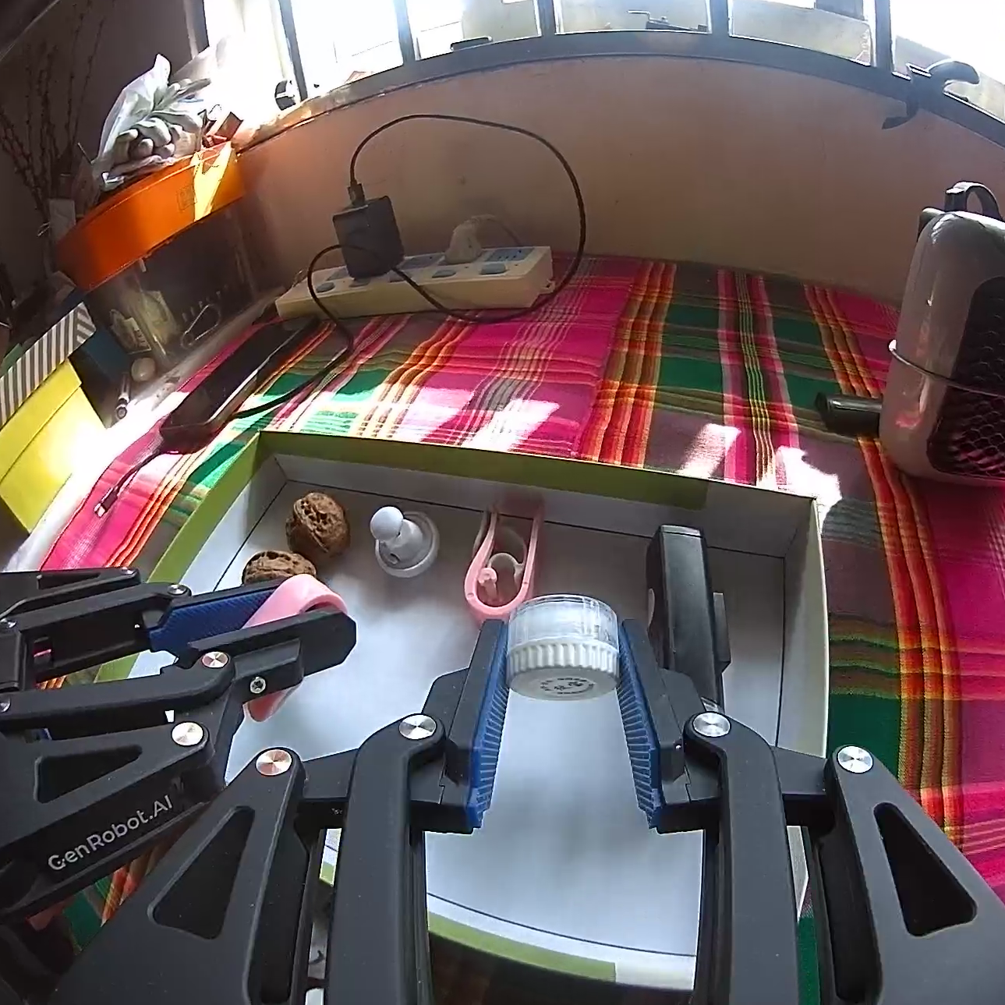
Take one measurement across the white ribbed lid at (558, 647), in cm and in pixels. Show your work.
Physical size ~ 2.5 cm
Endpoints: (507, 647), (617, 647)
Size in the image = 617 - 507 = 110 px
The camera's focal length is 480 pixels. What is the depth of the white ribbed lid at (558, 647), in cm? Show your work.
Depth = focal length * physical size / size in the image = 480 * 2.5 / 110 = 10.9 cm
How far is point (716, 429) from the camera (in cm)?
21.9
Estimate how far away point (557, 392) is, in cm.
25.1
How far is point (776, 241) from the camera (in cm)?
33.5
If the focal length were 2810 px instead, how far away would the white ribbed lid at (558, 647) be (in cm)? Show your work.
Depth = focal length * physical size / size in the image = 2810 * 2.5 / 110 = 63.9 cm
